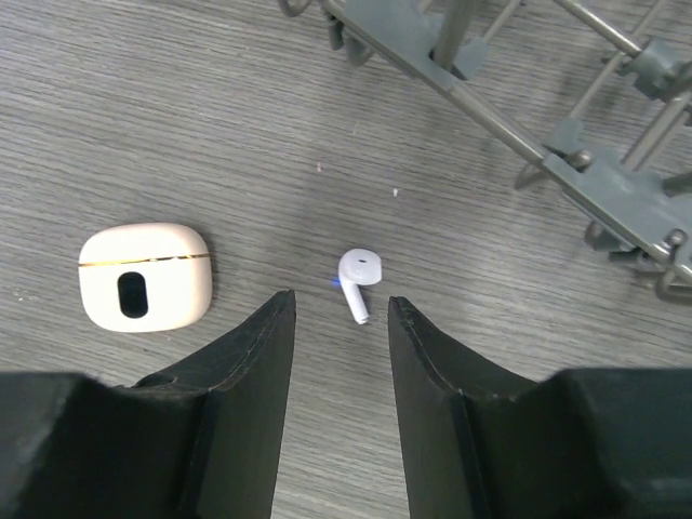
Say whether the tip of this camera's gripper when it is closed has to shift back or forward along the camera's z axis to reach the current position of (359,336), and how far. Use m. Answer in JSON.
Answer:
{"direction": "forward", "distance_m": 0.036}

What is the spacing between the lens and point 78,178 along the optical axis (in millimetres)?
190

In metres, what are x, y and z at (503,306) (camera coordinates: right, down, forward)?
(0.067, 0.020, 0.181)

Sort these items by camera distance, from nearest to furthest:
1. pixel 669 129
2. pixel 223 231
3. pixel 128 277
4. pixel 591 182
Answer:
pixel 591 182 < pixel 669 129 < pixel 128 277 < pixel 223 231

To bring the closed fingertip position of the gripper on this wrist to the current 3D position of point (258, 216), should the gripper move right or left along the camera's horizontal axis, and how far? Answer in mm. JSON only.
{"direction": "left", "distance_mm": 36}

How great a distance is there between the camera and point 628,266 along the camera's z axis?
0.177 meters

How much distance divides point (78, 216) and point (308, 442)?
146 millimetres

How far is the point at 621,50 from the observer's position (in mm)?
137

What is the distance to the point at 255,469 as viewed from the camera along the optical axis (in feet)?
0.300

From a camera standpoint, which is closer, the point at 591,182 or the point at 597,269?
the point at 591,182

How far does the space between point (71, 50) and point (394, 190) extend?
6.19 inches

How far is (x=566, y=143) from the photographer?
10.2 centimetres

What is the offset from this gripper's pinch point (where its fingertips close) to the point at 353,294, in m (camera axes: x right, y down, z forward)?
(0.005, -0.003, 0.029)

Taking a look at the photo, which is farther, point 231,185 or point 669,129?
point 231,185

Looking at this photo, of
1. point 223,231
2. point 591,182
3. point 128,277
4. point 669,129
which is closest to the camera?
point 591,182

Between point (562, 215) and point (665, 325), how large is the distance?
0.209 feet

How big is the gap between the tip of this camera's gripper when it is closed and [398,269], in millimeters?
44

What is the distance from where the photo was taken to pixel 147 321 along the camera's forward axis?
0.552 ft

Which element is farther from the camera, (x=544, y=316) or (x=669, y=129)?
(x=544, y=316)

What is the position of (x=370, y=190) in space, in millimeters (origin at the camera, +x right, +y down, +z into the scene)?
(10, -29, 182)

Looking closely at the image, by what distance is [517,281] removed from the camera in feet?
0.590

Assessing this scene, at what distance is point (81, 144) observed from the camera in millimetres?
189

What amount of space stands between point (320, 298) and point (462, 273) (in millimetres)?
62

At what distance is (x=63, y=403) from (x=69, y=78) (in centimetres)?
20.5

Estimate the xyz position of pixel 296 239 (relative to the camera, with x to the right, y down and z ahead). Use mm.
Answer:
(-22, -9, 185)

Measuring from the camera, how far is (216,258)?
188 millimetres

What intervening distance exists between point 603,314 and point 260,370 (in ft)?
0.503
